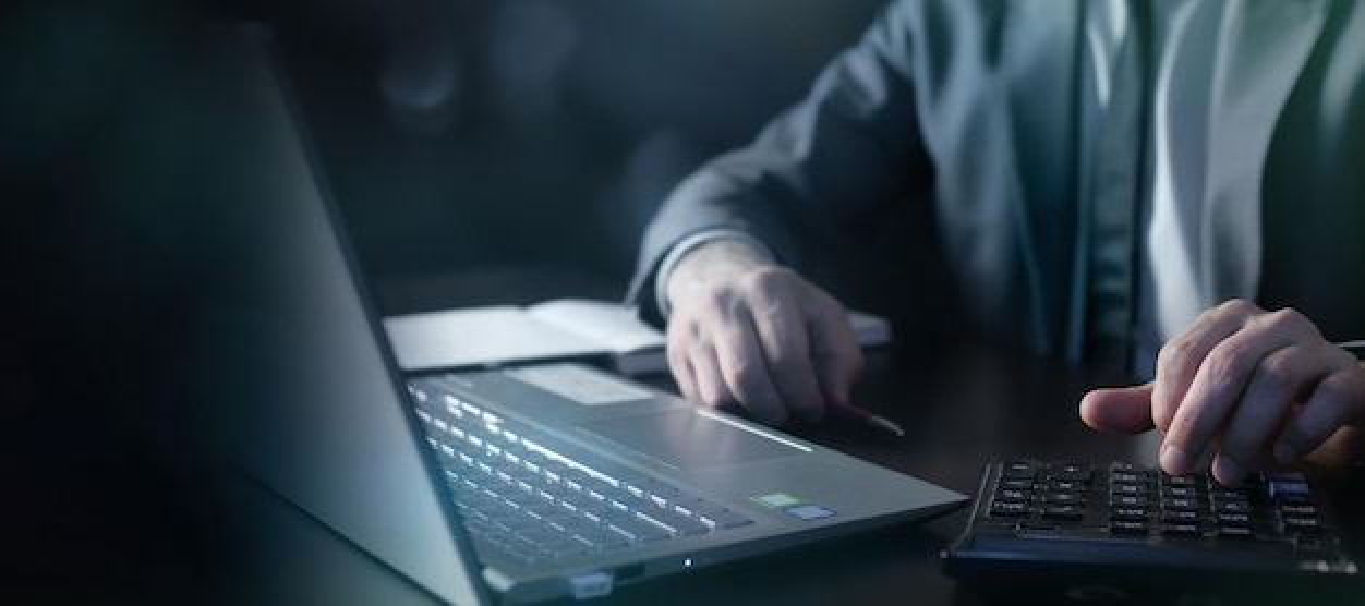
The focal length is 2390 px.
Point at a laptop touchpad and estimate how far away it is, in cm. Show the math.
Pixel: (692, 439)
Endpoints: (581, 428), (807, 450)
Size in pixels = sqrt((807 - 581)**2 + (450 - 428)**2) = 227 px
Actual size ~ 12.8 cm
Depth = focal length * actual size / size in pixels = 2390 * 12.8 / 227 = 134.8 cm
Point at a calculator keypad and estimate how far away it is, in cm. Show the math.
Pixel: (1152, 504)
Endpoints: (991, 495), (1318, 513)
Size in pixels = sqrt((1318 - 991)**2 + (513 - 495)**2) = 327 px
Actual size ~ 15.9 cm
Depth = focal length * actual size / size in pixels = 2390 * 15.9 / 327 = 116.2 cm
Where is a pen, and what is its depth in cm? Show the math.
Pixel: (864, 417)
Endpoints: (829, 402), (903, 432)
Size in pixels = sqrt((903 - 829)**2 + (432 - 402)**2) = 80 px
Actual size ~ 4.9 cm
Depth = focal length * actual size / size in pixels = 2390 * 4.9 / 80 = 146.4 cm
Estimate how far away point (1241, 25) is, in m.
1.795
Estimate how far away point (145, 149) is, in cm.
108.8
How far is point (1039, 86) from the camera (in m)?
1.950
